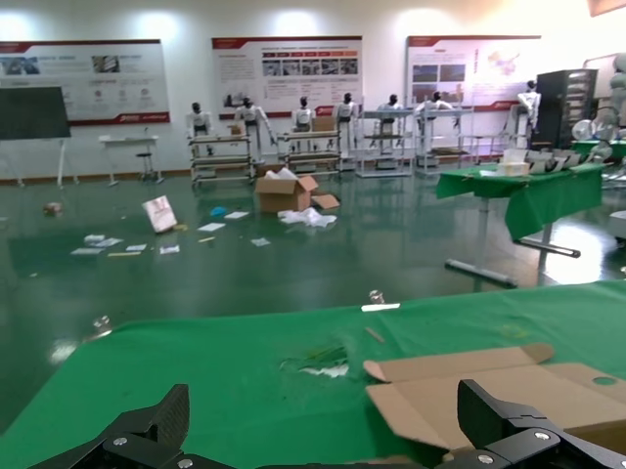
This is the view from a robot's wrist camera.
Q: Would the box lid located at column 509, row 382 be farther from the viewpoint than the spot at pixel column 406, row 20? Answer yes or no.
A: No
Q: Would the spot at pixel column 248, row 128 be farther from the viewpoint than the spot at pixel column 518, row 379? Answer yes or no.
A: Yes
Q: Would the spot at pixel column 235, row 77 be farther from the viewpoint than the spot at pixel column 285, row 257? Answer yes or no.
A: Yes
Q: camera to the spot at pixel column 553, row 50 distance pls
I need it in metres. Tell me briefly.
A: It's 7.77 m away.
